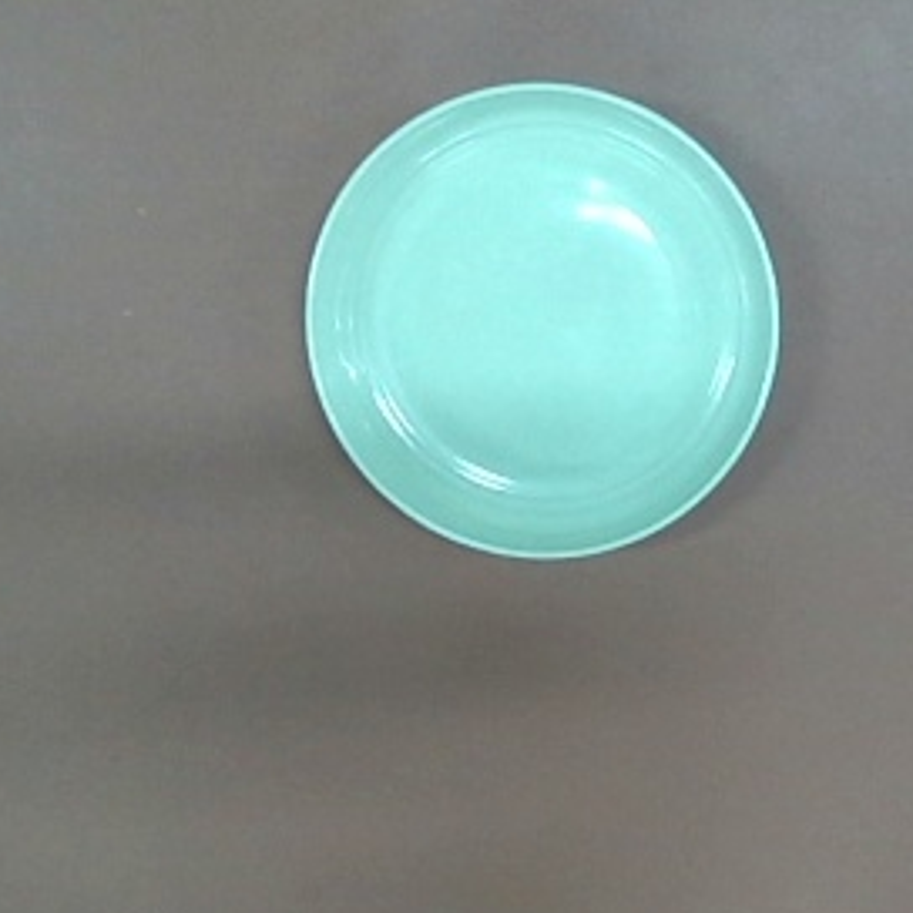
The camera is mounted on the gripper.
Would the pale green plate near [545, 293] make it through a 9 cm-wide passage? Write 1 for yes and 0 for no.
0

